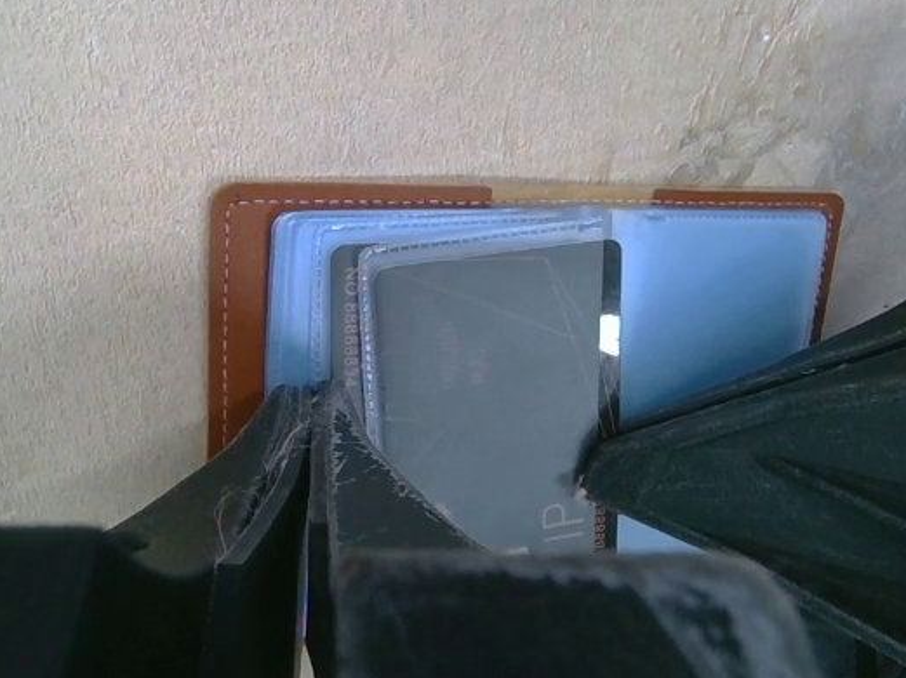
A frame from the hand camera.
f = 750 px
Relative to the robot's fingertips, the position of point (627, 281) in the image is higher.
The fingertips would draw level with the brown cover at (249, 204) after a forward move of 0.025 metres.
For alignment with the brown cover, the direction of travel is left.
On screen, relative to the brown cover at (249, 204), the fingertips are lower.
